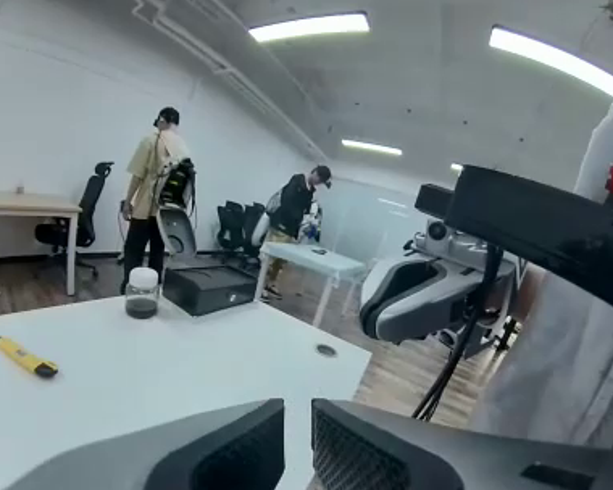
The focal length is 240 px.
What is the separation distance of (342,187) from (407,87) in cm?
256.5

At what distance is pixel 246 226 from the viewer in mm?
3814

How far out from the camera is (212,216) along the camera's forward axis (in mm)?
3879

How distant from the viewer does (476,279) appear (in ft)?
0.55

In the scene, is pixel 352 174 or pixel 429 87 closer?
pixel 429 87

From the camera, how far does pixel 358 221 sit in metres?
5.52

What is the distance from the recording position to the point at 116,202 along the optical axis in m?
2.48

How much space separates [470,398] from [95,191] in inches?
160.14

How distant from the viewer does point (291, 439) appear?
28.4 centimetres

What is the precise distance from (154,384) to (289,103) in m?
5.14

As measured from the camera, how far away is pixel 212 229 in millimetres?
3926

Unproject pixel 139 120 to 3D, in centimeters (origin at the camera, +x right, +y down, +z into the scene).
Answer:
(-197.5, -158.7, 248.7)

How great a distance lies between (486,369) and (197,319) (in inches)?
142.78

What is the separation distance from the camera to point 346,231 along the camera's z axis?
18.435 ft

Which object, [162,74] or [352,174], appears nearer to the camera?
[162,74]

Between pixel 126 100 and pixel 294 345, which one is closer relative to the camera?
pixel 294 345

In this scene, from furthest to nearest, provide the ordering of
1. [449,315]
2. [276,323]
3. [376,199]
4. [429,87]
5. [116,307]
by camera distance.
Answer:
[376,199]
[429,87]
[276,323]
[116,307]
[449,315]

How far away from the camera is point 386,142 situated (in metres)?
5.25

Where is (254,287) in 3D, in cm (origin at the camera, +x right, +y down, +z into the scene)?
(-16.2, 13.0, 72.9)

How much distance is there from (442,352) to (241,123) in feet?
15.18

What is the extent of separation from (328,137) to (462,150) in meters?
3.12

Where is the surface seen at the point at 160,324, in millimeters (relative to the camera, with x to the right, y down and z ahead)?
(-323, 169, 464)

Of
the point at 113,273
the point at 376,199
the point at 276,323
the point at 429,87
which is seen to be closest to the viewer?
the point at 276,323
